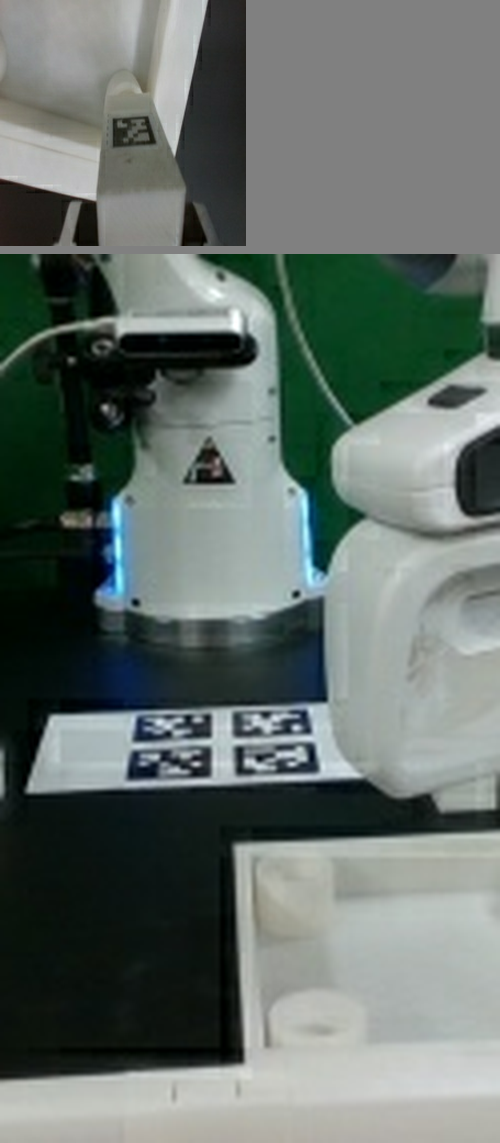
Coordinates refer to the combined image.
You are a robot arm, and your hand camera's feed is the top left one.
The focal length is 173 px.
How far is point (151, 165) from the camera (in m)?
0.068
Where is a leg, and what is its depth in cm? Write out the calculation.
Position in the image: (134, 154)
Endpoints: (100, 158), (173, 158)
Size in the image = 173 - 100 = 73 px
True size ~ 3.0 cm
Depth = focal length * true size / size in the image = 173 * 3.0 / 73 = 7.1 cm
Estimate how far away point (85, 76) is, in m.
0.148
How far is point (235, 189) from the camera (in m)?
0.193
